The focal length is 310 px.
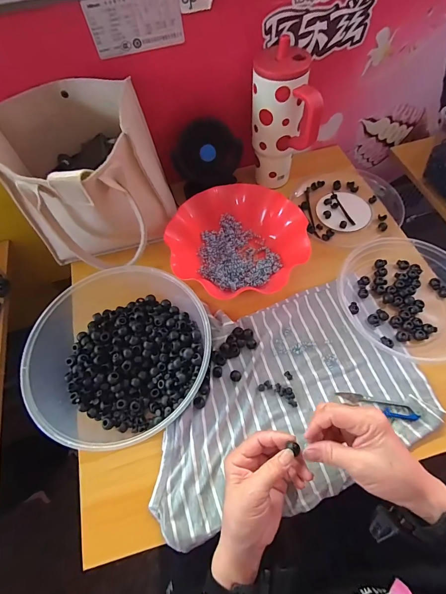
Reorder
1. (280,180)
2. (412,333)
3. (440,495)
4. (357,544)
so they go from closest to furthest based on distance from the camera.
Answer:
(440,495) < (357,544) < (412,333) < (280,180)

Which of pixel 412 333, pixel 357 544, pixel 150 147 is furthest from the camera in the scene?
pixel 150 147

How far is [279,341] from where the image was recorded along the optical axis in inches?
18.29

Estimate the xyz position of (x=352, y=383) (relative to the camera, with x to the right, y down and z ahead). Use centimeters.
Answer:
(18.2, 12.2, 43.2)

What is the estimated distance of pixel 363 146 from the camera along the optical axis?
0.71 meters

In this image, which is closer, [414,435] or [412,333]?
[414,435]

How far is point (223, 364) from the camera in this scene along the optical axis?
450mm

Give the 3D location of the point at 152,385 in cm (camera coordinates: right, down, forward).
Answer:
(-9.9, 12.4, 43.1)

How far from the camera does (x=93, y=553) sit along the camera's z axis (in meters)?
0.36

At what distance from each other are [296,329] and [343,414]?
17.2 centimetres

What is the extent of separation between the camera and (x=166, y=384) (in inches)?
16.28

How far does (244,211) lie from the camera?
0.57 metres

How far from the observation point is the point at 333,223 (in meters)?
0.56

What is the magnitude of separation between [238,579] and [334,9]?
0.76 m

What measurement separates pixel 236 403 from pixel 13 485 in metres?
0.70

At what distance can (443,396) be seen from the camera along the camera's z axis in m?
0.41

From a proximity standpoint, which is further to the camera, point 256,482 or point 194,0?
point 194,0

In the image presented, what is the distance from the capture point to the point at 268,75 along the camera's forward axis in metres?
0.47

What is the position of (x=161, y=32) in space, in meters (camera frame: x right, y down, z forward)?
(-0.088, -0.377, 0.438)

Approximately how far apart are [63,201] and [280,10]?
0.42m

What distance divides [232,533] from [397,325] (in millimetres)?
354

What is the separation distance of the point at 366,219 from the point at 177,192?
36.9cm

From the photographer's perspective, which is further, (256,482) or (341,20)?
(341,20)
